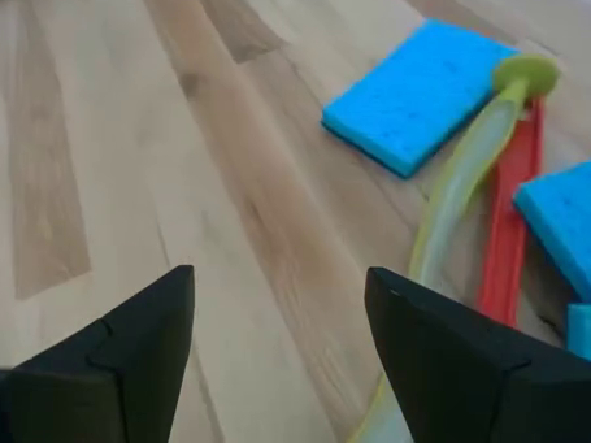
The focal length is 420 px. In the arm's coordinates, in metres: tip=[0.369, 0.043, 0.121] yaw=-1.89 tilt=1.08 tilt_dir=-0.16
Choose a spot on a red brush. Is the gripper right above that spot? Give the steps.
Red brush: pixel (518, 163)
Spot straight below the gripper: (329, 393)
Error right in the picture: about 0.107 m
Error up in the picture: about 0.092 m
Picture right, in the arm's axes = (cos(yaw), sin(yaw)) = (cos(-1.89), sin(-1.89)) = (-0.314, -0.949)
Picture up, in the arm's axes = (-sin(yaw), cos(yaw)) = (0.949, -0.314)
Move = error right * picture right + error up * picture up = 0.107 * (-0.314, -0.949) + 0.092 * (0.949, -0.314) = (0.054, -0.130) m
Target = tip + move = (0.369, 0.043) + (0.054, -0.130) = (0.423, -0.087) m
Length of the move = sqrt(0.054^2 + (-0.130)^2) = 0.141 m
Lined up (within 0.02 m)? 0.141 >= 0.02, so no
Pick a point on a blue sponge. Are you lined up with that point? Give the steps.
Blue sponge: pixel (400, 112)
Spot straight below the gripper: (329, 393)
Error right in the picture: about 0.062 m
Error up in the picture: about 0.136 m
Picture right, in the arm's axes = (cos(yaw), sin(yaw)) = (cos(-1.89), sin(-1.89)) = (-0.314, -0.949)
Picture up, in the arm's axes = (-sin(yaw), cos(yaw)) = (0.949, -0.314)
Move = error right * picture right + error up * picture up = 0.062 * (-0.314, -0.949) + 0.136 * (0.949, -0.314) = (0.110, -0.102) m
Target = tip + move = (0.369, 0.043) + (0.110, -0.102) = (0.479, -0.059) m
Length of the move = sqrt(0.110^2 + (-0.102)^2) = 0.150 m
Lined up (within 0.02 m)? 0.150 >= 0.02, so no
